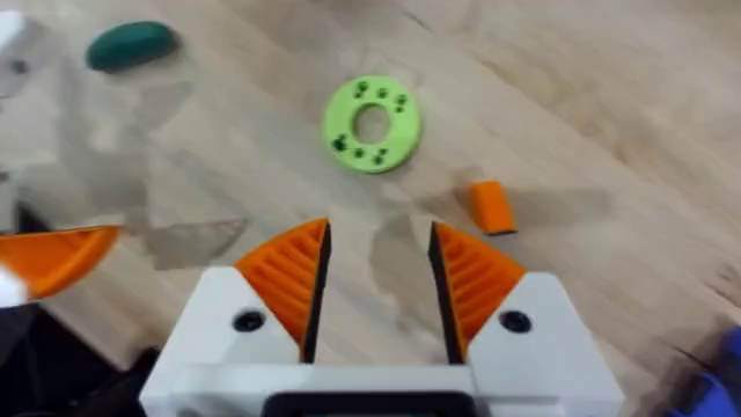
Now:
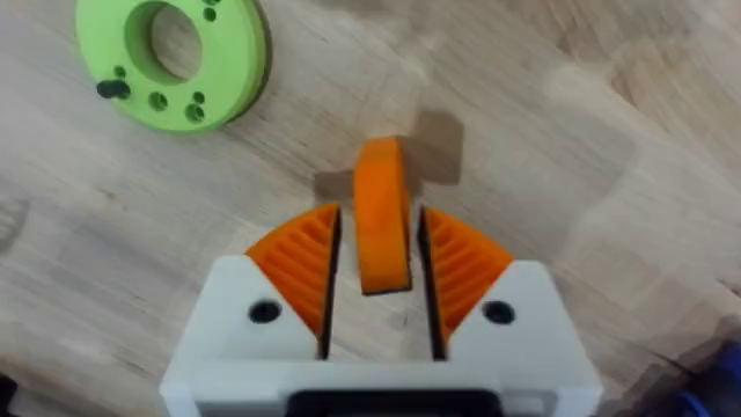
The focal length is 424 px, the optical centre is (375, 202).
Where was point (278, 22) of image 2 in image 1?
[425, 117]
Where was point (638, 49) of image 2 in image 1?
[625, 136]
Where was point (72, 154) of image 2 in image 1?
[287, 188]
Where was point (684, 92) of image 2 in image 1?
[656, 160]
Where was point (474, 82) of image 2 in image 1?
[534, 152]
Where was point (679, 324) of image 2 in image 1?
[686, 321]
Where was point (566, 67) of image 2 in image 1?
[586, 145]
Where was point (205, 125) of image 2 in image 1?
[382, 167]
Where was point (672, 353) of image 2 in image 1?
[686, 346]
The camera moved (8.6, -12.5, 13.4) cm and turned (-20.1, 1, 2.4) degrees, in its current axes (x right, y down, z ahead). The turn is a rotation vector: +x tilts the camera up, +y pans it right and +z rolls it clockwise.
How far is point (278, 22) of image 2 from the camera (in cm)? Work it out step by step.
In image 1: (425, 117)
Lens distortion: small
Corrected for the turn = (425, 117) rotated by (20.1, -1, -2.4) degrees = (417, -59)
Parallax in x = 417 - 278 = 139 px
Pixels from centre = 417 - 375 = 42 px
Depth = (focal length * move right - pixels from centre * move ahead) / parallax = (424 * 8.6 - 42 * 13.4) / 139 = (3646.4 - 562.8) / 139 = 3083.6 / 139 = 22.2 cm
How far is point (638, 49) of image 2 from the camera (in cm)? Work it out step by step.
In image 1: (625, 136)
Lens distortion: small
Corrected for the turn = (625, 136) rotated by (20.1, -1, -2.4) degrees = (641, -43)
Parallax in y = -43 - 49 = -92 px
Pixels from centre = -43 - 202 = -245 px
Depth = (focal length * move down - pixels from centre * move ahead) / parallax = (424 * (-12.5) - (-245) * 13.4) / (-92) = (-5300 - (-3283)) / (-92) = -2017 / (-92) = 21.9 cm
